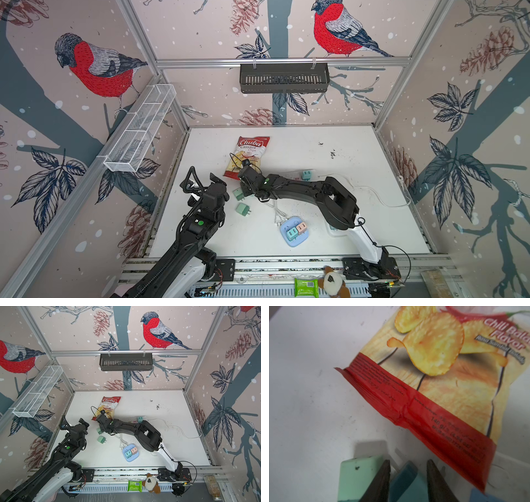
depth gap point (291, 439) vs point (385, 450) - 0.030 m.
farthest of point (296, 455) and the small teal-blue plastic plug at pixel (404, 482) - Point (296, 455).
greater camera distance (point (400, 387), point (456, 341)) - Point (400, 387).
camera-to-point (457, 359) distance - 0.090 m.
